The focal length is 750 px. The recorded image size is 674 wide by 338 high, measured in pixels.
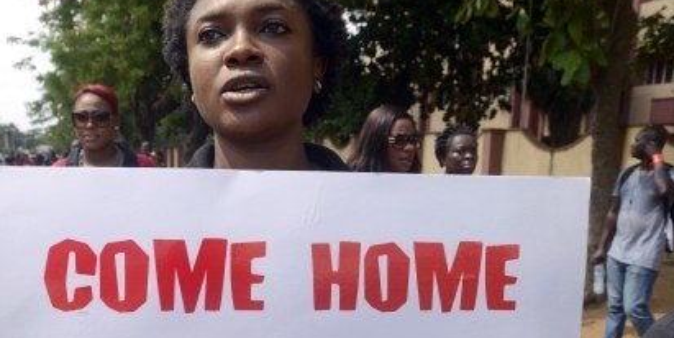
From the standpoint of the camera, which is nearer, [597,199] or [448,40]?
[597,199]

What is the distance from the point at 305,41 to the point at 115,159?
2.50 metres

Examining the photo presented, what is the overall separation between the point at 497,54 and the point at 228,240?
12186mm

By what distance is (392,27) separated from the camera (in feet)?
37.4

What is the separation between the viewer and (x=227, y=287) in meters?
1.30

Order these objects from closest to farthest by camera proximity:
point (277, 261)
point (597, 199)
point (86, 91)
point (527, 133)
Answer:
1. point (277, 261)
2. point (86, 91)
3. point (597, 199)
4. point (527, 133)

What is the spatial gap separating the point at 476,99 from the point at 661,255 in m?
8.19

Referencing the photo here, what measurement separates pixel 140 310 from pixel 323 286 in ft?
1.07

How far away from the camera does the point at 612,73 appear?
714 centimetres

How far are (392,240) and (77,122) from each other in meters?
2.70

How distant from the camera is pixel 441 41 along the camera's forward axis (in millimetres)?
11538

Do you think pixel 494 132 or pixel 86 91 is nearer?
pixel 86 91

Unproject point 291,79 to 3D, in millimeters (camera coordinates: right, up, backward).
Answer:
(-88, 170, -1427)

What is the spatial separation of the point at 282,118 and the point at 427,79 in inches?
416

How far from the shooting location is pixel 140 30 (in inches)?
586

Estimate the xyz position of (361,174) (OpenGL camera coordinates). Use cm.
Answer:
(4, -1, -135)

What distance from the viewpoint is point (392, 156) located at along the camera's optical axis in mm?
4276

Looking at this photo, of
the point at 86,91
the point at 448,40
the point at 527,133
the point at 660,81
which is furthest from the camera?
the point at 660,81

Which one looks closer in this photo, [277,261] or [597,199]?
[277,261]

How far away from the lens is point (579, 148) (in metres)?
13.4

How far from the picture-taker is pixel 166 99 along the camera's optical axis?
826 inches

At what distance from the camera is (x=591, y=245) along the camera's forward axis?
7.26 meters

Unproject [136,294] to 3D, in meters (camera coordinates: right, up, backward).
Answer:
(-0.35, -0.22, -1.28)
